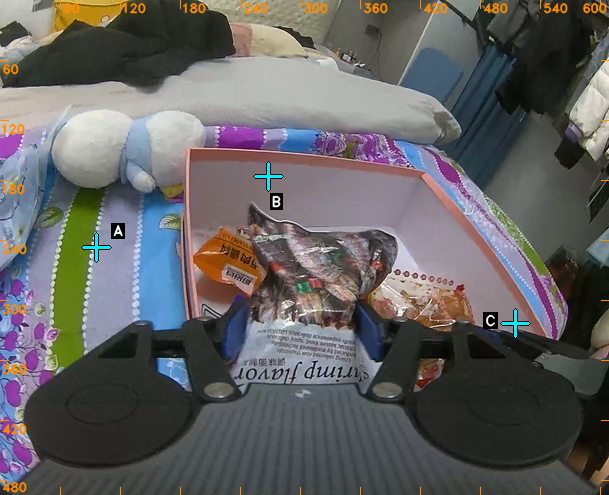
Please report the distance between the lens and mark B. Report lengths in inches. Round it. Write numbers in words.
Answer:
twelve inches
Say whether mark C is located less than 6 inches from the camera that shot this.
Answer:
no
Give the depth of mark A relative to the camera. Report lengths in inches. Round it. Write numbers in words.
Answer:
eleven inches
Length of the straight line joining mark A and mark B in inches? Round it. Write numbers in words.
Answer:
nine inches
